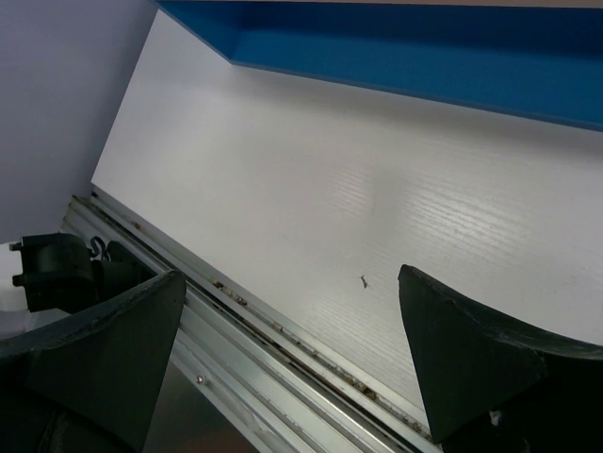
Depth of the spot at x=476, y=293 from the viewer? Give it in cm. -> 28.9 centimeters
Please report the distance between the lens and the spot at x=71, y=378. Give it in cm. -> 7.7 centimeters
What's the range from the camera to the spot at x=374, y=142? Give it in cm. -> 36.5 centimeters
Tell me how far into the scene the spot at x=150, y=109 sits, measured from the camera. Give it in cm. -> 60.2 centimeters
